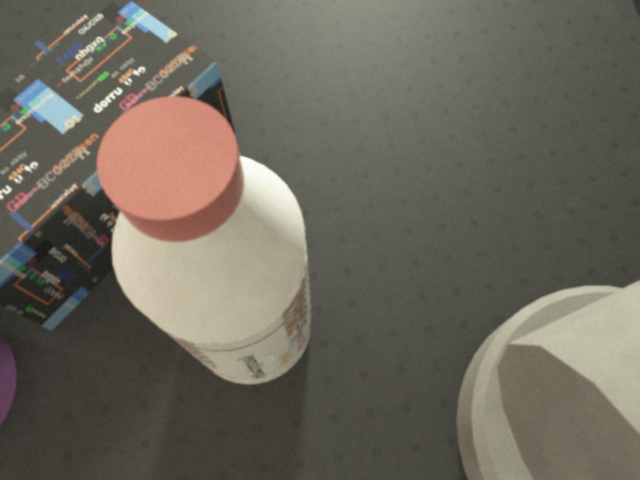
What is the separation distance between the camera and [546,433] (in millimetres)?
170

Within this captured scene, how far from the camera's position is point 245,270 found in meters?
0.15

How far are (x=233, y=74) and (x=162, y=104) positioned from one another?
205 millimetres

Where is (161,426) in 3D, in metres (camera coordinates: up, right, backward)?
(-0.083, -0.070, -0.256)

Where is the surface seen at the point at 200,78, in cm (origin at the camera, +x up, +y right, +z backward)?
(6.8, -5.0, -24.2)

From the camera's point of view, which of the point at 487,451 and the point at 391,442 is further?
the point at 391,442

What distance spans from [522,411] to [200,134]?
13.0 cm

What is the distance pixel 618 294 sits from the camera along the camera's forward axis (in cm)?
17.0

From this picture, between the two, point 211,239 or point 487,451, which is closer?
point 211,239

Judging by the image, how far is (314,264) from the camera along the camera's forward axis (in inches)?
11.16

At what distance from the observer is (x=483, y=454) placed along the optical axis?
0.725 feet

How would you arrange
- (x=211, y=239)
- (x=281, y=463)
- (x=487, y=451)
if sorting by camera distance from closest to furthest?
(x=211, y=239), (x=487, y=451), (x=281, y=463)

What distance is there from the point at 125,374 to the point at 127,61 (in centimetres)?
13.9

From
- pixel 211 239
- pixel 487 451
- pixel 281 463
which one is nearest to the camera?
pixel 211 239

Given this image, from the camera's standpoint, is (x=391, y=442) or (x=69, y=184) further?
(x=391, y=442)

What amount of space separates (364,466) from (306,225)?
11.6 cm

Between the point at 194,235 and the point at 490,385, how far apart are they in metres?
0.15

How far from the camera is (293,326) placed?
0.676 ft

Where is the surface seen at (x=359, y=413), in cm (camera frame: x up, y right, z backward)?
(-7.7, 1.8, -25.8)

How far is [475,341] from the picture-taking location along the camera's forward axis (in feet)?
0.88

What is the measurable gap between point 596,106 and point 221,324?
0.26 metres

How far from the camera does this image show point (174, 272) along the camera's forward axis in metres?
0.14

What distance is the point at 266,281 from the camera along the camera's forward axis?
156 mm
